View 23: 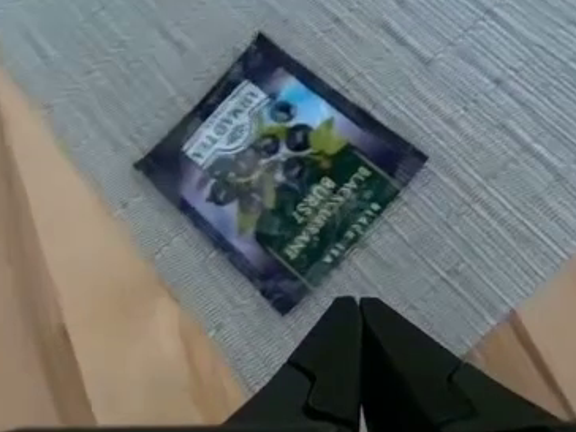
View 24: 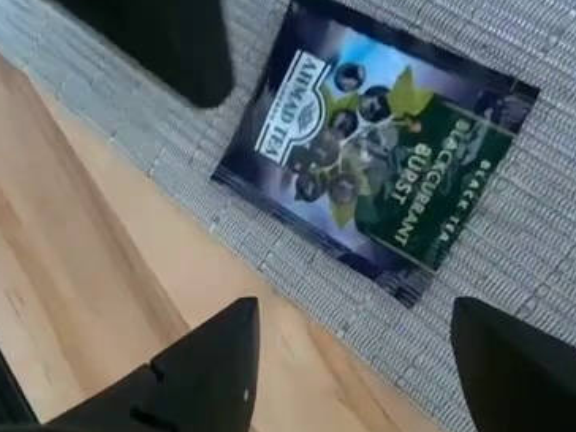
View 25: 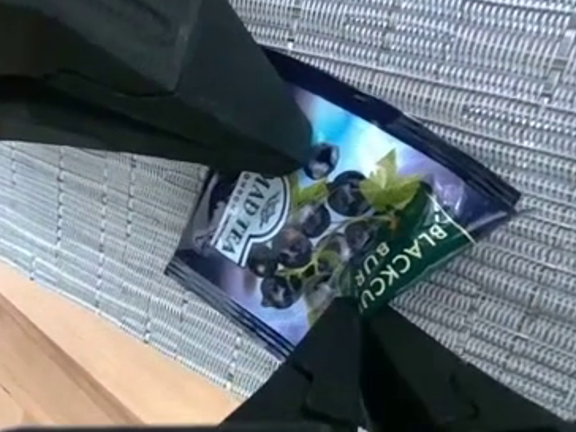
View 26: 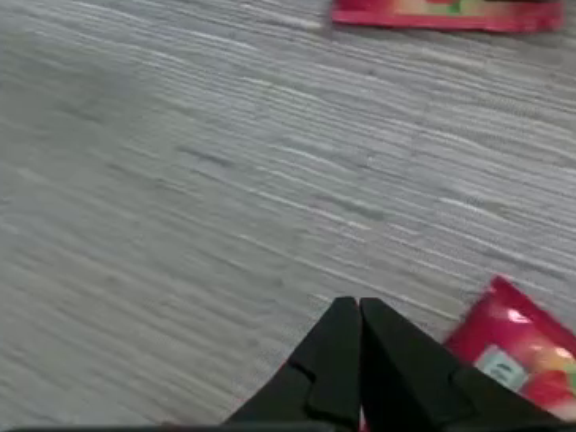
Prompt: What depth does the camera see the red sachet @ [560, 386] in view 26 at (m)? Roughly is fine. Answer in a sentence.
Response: The depth is 0.13 m.

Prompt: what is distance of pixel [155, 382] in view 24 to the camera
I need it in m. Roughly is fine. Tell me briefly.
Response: Around 0.07 m.

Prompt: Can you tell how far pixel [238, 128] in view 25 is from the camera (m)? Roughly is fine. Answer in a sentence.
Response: The depth is 0.10 m.

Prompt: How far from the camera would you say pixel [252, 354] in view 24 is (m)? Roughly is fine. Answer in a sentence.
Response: The depth is 0.09 m.

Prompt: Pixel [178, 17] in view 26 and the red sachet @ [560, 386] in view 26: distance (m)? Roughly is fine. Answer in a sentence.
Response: I'd say 0.19 m.

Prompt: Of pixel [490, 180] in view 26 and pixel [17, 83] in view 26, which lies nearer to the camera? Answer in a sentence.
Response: Pixel [490, 180] in view 26 is closest.

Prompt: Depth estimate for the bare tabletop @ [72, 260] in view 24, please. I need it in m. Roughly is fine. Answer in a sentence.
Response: That's 0.20 m.

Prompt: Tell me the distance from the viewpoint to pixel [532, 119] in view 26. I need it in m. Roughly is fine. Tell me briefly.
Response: Estimated at 0.16 m.

